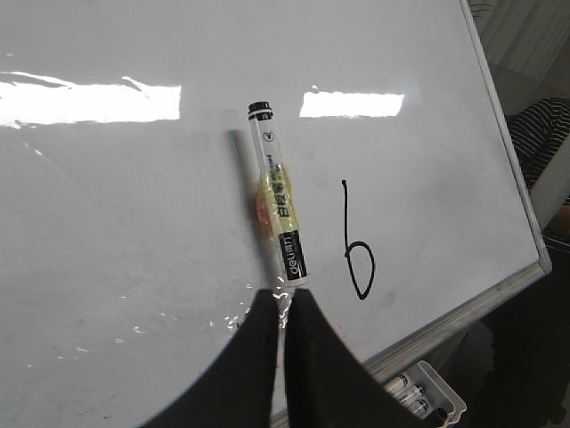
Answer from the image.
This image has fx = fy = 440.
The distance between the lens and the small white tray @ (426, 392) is 51.5 centimetres.
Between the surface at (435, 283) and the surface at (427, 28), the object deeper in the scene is the surface at (427, 28).
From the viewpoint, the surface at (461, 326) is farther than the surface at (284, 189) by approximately 11.8 centimetres.
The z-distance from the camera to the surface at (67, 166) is 21.5 centimetres.
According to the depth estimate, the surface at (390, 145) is 39.0 centimetres from the camera.
